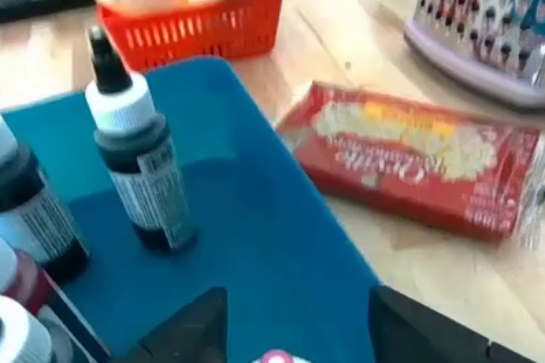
Looking from the gripper camera, is the small bottle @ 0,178 or the popcorn bag @ 451,167 the one closer to the fingertips?

small bottle

i want the grater @ 526,34 where the popcorn bag @ 451,167 is. how far left/right, up/down and forward/back in camera terms? Answer in cm. No need to be exact.

6 to the left, then 9 down, then 2 back

